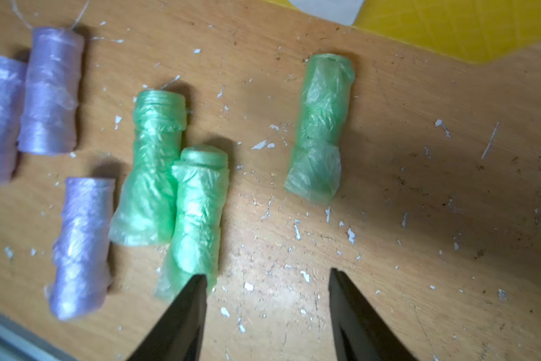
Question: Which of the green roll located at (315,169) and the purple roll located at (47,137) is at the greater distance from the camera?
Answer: The purple roll.

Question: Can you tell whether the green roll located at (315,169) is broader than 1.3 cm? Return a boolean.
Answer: True

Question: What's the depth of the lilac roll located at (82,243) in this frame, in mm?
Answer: ~187 mm.

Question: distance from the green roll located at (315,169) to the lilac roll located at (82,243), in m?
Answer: ~0.192 m.

